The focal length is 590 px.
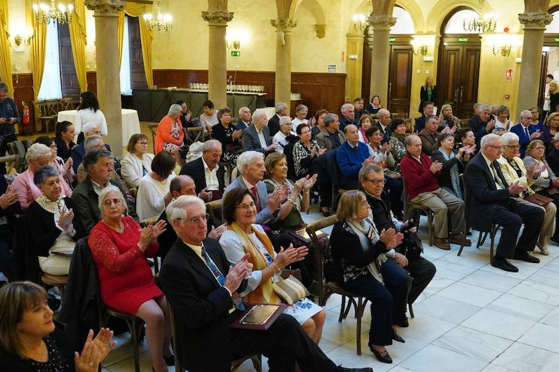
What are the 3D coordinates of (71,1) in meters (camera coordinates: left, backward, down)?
(5.44, -15.59, -4.80)

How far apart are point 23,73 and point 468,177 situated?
1236 cm

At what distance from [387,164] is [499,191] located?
5.93 ft

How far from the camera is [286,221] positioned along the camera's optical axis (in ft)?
15.8

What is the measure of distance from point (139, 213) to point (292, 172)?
3048 mm

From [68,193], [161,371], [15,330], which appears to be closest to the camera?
[15,330]

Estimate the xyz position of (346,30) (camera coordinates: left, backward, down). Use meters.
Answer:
(-1.89, -16.93, -4.37)

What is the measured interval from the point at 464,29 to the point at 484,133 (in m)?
7.89

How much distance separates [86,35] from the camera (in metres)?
16.3

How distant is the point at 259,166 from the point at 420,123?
18.8 feet

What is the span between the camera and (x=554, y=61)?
18532 mm

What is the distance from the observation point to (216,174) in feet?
20.1

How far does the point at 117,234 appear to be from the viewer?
3.57 metres

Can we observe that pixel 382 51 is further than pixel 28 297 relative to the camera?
Yes

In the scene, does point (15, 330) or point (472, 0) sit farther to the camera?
point (472, 0)

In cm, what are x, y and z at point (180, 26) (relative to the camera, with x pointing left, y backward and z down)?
(311, -1881, -499)

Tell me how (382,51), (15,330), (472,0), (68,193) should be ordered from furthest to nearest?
(472,0) > (382,51) > (68,193) > (15,330)

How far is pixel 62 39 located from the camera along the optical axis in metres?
15.9

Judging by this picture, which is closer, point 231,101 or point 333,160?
point 333,160

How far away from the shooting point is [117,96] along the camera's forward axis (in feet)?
32.1

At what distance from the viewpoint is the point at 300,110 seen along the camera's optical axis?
9.48 m

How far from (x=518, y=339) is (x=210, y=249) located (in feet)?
8.30

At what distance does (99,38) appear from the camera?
30.9 ft
